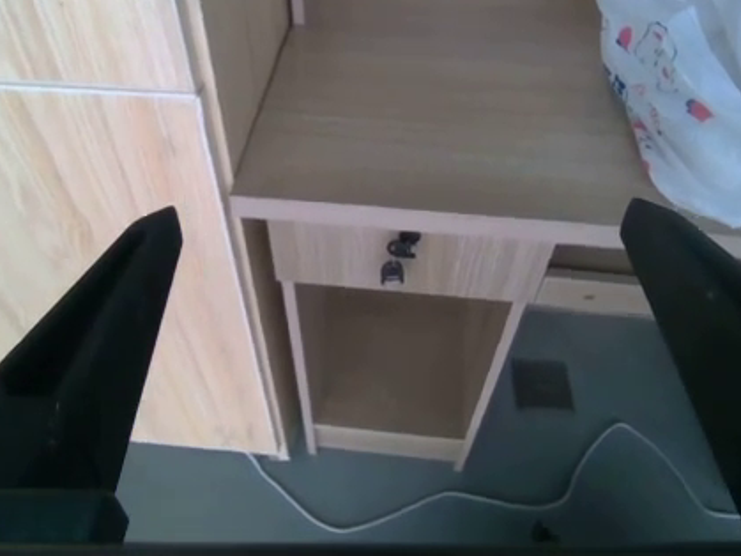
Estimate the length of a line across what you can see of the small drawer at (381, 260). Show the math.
True size ~ 28.7 cm
Endpoints: (272, 252), (540, 272)
Size in pixels = sqrt((540 - 272)**2 + (272 - 252)**2) = 269 px
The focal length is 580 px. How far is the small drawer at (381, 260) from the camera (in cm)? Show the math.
Depth = focal length * true size / size in pixels = 580 * 28.7 / 269 = 61.9 cm
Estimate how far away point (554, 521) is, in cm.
104.2
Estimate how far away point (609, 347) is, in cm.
123.2
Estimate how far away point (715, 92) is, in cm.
47.8
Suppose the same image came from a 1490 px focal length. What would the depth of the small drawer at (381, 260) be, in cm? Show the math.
Depth = focal length * true size / size in pixels = 1490 * 28.7 / 269 = 159.0 cm
